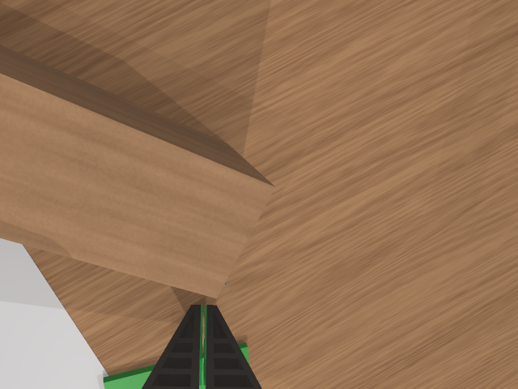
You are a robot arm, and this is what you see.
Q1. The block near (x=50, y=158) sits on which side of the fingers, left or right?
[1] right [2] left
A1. [2]

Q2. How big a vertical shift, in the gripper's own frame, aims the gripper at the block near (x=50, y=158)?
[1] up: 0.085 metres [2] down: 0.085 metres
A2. [1]

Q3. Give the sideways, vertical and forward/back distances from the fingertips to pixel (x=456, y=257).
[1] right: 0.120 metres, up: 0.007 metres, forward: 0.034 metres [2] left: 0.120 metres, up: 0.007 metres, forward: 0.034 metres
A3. [1]

